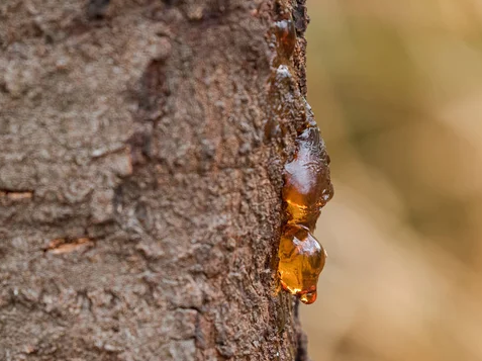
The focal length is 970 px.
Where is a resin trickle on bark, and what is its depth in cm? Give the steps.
Position in the image: (298, 172)
Opposite edges: (286, 18), (308, 303)
Span in the image = √((308 − 286)² + (303 − 18)²) = 286 px
Actual span ≈ 7.1 cm
Depth = focal length × actual span ÷ span in the image = 970 × 7.1 ÷ 286 = 24.1 cm
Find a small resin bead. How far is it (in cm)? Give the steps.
Position in the image: (300, 262)
Opposite edges: (294, 224), (306, 303)
Span in the image = √((306 − 294)² + (303 − 224)²) = 80 px
Actual span ≈ 2.0 cm
Depth = focal length × actual span ÷ span in the image = 970 × 2.0 ÷ 80 = 24.2 cm
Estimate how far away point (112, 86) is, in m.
0.212
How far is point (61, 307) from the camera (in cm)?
21.9
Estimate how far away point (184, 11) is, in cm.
21.3
